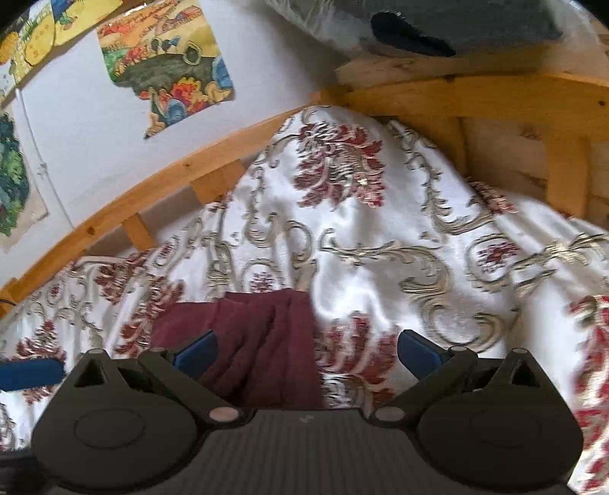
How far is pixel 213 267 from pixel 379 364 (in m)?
0.28

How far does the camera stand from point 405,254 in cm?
28.4

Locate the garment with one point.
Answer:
(263,343)

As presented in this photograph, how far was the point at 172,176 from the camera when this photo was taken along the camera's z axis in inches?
20.85

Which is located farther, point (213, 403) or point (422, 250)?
point (422, 250)

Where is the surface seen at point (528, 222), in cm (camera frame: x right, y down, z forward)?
(22.2, -4.2, 21.9)

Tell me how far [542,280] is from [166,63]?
74.1cm

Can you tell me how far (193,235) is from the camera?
51.0cm

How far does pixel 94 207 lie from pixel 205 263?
0.43 meters

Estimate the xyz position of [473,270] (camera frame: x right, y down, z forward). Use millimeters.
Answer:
(141, 5, 211)

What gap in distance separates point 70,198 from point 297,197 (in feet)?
2.01

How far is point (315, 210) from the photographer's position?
364 millimetres

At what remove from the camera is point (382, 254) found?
11.78 inches

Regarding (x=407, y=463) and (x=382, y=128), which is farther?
(x=382, y=128)

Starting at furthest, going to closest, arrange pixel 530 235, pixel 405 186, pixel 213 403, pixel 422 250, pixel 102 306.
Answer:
pixel 102 306 → pixel 405 186 → pixel 422 250 → pixel 530 235 → pixel 213 403

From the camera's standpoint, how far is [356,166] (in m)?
0.37

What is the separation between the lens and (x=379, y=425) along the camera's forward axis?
0.05 meters

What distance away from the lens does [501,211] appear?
0.24 meters
